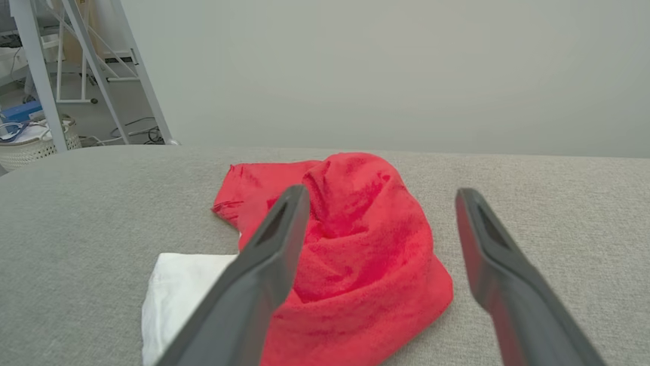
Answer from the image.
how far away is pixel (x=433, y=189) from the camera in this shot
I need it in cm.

Approximately 36.5 centimetres.

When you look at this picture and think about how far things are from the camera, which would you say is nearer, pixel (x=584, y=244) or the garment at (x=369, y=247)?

The garment at (x=369, y=247).

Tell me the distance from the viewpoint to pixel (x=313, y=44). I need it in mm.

Somewhere near 656 millimetres.

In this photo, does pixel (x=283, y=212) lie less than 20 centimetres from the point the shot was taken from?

yes

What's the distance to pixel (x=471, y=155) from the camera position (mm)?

Its depth is about 432 millimetres.

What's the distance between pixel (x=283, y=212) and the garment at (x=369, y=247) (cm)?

About 13.7 centimetres, straight-line.

